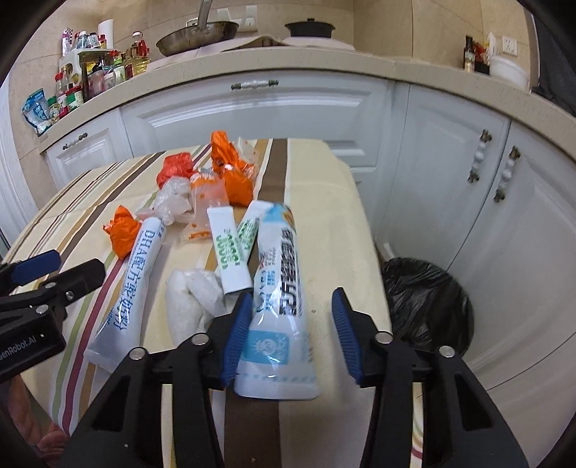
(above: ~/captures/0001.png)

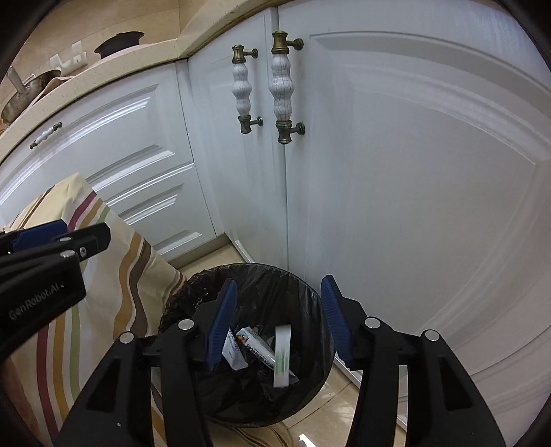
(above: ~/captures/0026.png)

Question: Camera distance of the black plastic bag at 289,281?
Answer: The camera is 13.7 inches from the black plastic bag at 289,281.

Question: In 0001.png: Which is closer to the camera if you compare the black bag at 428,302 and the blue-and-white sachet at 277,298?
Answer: The blue-and-white sachet.

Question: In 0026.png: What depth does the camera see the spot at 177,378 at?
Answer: Its depth is about 1.9 inches.

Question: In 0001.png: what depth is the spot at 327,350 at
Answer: Estimated at 4.7 inches.

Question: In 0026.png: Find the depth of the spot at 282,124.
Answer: Close to 7.4 inches.

